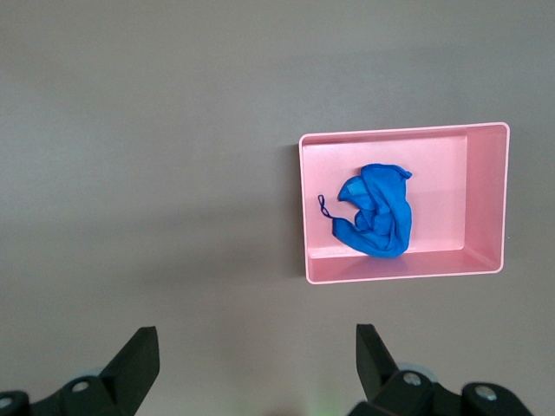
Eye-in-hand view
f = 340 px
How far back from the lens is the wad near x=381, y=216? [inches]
~23.9 inches

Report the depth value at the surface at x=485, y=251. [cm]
~58.1 centimeters

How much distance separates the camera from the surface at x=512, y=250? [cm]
~64.1 centimeters

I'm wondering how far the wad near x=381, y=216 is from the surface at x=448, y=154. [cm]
~16.8 centimeters

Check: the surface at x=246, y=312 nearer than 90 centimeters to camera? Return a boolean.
true

